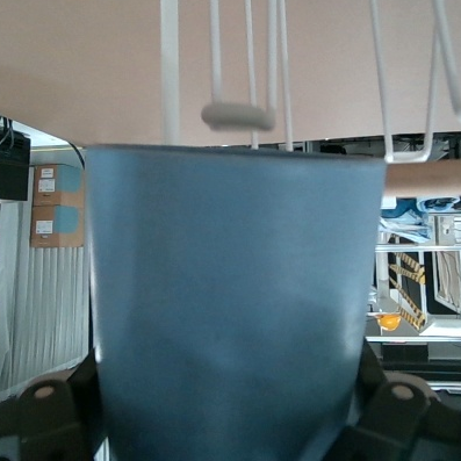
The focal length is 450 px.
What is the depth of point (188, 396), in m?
0.096
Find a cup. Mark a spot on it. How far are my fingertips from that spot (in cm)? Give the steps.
Where the fingertips would meet: pixel (236, 357), depth ≈ 16.4 cm
Cup: pixel (232, 300), depth ≈ 9.0 cm
Forward = object depth - fingertip depth = 9.0 - 16.4 = -7.4 cm
Right of the fingertips ≈ 0.4 cm
Down from the fingertips ≈ -4.0 cm
Straight-line distance = √(forward² + right² + down²) = √((-7.4)² + 0.4² + (-4.0)²) = 8.4 cm
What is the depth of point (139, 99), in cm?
60.6
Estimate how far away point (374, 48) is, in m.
0.434
